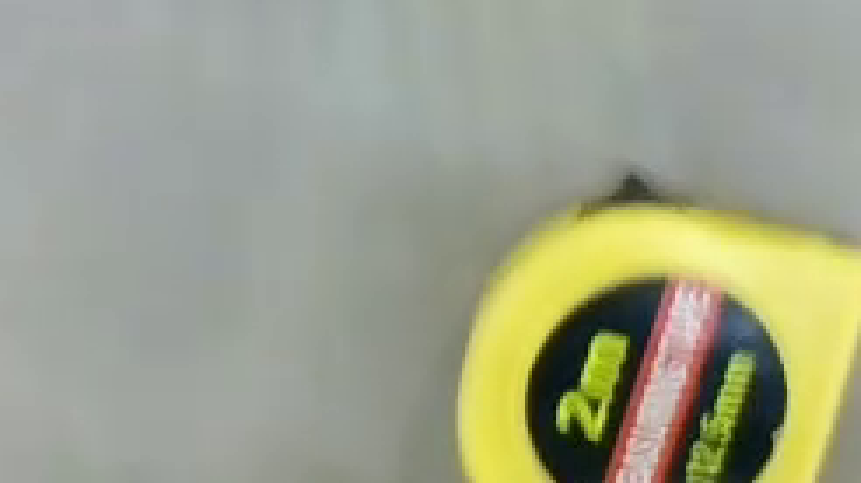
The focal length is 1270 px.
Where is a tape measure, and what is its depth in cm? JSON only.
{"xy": [663, 400], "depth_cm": 18.7}
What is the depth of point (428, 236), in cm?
20.3
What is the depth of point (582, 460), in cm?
18.8
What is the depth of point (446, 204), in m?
0.202
